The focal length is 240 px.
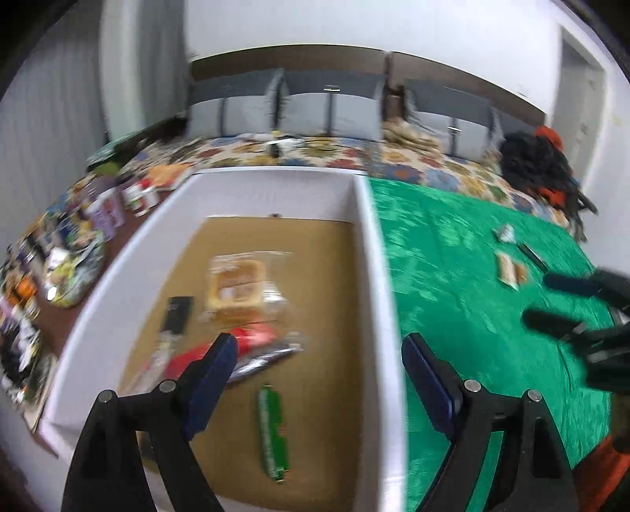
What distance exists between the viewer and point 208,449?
0.17 m

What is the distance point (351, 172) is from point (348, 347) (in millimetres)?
281

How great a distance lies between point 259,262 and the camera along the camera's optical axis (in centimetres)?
28.9

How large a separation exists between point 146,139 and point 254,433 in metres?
1.57

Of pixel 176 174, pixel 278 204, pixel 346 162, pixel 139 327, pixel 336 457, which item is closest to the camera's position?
pixel 336 457

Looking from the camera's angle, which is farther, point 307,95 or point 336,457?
point 307,95

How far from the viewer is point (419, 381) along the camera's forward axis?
0.09 m

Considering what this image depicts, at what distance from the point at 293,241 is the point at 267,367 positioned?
0.22 metres

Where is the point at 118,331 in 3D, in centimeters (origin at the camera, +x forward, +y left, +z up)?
(21.1, 24.0, -7.2)

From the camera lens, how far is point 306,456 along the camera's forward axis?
18.0 centimetres

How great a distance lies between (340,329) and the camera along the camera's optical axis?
28.5 cm

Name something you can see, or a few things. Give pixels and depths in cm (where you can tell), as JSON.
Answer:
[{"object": "dark bag", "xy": [536, 162]}, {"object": "small black packet", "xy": [177, 313], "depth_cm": 27.7}, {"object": "patterned cloth", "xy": [315, 152], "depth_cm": 94.2}, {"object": "white box", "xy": [370, 252], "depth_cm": 24.4}, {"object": "green bar", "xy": [273, 427], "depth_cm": 19.1}, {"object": "red packet", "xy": [252, 339], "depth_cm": 24.9}]

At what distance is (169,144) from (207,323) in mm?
1365

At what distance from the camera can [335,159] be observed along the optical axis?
0.89 meters

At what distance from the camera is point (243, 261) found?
0.932ft

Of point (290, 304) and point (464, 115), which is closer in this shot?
point (290, 304)

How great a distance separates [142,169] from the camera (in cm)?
83.8

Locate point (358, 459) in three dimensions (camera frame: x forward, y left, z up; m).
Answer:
(0.178, -0.038, -0.180)
